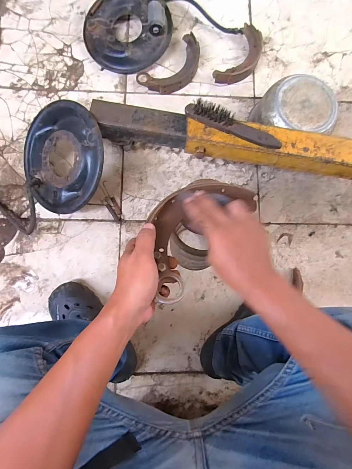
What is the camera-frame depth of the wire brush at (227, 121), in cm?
58.6
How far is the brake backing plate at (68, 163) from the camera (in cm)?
65.1
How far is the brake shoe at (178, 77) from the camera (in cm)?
79.3
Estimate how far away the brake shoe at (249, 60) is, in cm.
81.0
